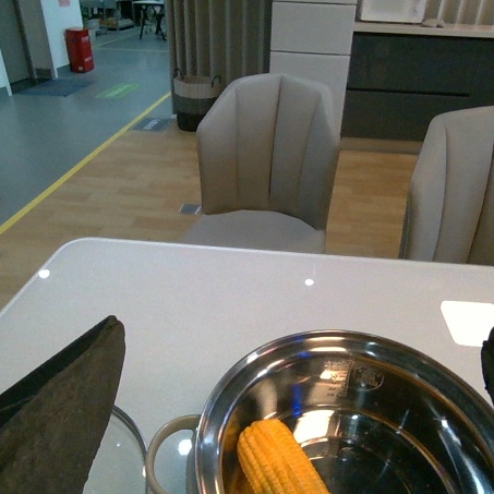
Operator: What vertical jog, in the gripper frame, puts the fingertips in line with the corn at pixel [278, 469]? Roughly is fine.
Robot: Move the gripper 26 centimetres down.
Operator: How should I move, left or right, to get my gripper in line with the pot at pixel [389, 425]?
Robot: The pot at pixel [389, 425]? right.
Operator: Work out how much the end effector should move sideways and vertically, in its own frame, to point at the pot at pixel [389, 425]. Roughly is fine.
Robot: The gripper should go 11 centimetres right and 29 centimetres down.
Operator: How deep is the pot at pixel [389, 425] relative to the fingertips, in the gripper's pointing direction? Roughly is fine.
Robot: 19 centimetres from the fingertips.
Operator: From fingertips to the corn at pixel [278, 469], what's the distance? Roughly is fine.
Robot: Something like 29 centimetres.
